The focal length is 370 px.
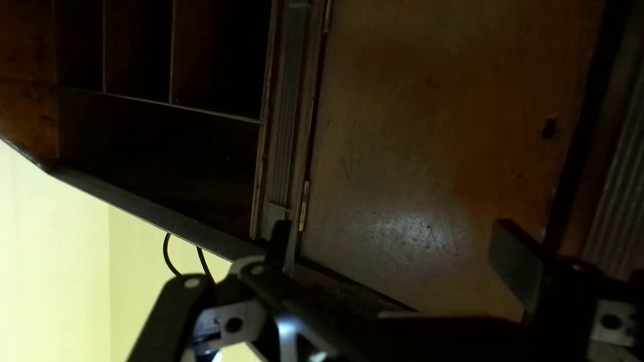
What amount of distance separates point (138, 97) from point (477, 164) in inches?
12.96

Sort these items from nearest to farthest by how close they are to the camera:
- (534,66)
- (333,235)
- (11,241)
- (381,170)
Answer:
(534,66) → (381,170) → (333,235) → (11,241)

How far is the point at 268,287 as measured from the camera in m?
0.106

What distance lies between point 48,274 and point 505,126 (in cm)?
105.0

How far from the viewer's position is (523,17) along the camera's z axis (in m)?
0.173

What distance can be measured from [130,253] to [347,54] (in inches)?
35.56

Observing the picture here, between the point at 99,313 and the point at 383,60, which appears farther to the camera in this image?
the point at 99,313

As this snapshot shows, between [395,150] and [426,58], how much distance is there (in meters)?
0.053

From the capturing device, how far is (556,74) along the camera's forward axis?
167 mm

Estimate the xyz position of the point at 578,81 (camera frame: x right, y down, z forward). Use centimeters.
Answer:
(11.2, -4.5, 16.2)

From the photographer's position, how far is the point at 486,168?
18.9cm

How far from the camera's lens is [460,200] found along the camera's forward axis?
19.9cm

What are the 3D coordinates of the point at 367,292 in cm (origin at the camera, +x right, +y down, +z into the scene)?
(2.8, 7.2, 24.2)

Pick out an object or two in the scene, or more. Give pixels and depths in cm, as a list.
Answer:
- cabinet door (417,141): 21.0 cm
- keyhole (550,129): 17.1 cm
- hinge (304,205): 26.4 cm

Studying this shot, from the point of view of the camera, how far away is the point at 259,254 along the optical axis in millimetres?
284

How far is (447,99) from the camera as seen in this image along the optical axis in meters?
0.197

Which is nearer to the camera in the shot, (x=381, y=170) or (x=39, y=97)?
(x=381, y=170)

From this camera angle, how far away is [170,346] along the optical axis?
0.271ft
